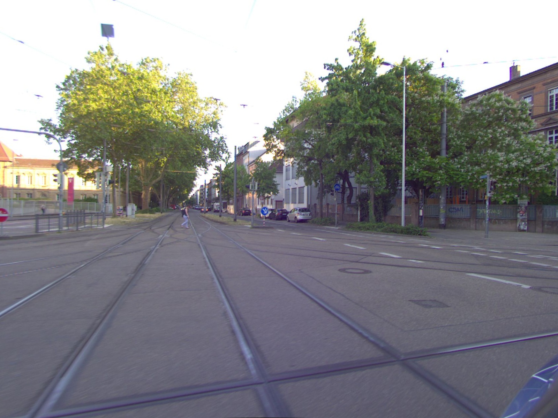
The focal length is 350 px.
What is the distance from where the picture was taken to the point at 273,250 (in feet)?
38.9

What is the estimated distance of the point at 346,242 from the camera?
14.7 metres

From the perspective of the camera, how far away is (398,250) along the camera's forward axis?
12284 mm

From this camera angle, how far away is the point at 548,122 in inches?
1404

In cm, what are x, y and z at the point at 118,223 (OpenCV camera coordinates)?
(-1239, 105, 2630)

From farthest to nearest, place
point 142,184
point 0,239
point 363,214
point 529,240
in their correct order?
point 142,184 → point 363,214 → point 529,240 → point 0,239

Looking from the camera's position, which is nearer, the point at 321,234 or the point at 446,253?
the point at 446,253

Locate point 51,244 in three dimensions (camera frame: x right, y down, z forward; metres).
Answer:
(-8.85, 1.33, 13.14)

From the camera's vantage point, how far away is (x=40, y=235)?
1541 centimetres

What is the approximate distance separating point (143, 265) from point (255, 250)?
413 centimetres

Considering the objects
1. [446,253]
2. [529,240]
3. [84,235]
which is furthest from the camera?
[529,240]

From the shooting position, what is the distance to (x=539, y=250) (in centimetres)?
1280

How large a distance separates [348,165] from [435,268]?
18.3 m

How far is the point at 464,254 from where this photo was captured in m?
11.4

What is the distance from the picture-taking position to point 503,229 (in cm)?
2344

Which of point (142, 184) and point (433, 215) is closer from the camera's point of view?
point (433, 215)

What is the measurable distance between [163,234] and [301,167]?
84.2 ft

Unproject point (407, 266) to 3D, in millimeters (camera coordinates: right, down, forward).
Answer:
(3265, 1422, 8976)

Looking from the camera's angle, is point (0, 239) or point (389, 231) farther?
point (389, 231)

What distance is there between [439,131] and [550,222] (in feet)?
28.8

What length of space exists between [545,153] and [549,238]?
5.62 m

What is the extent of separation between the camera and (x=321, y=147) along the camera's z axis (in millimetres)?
30254

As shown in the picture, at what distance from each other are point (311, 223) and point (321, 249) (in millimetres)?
20469
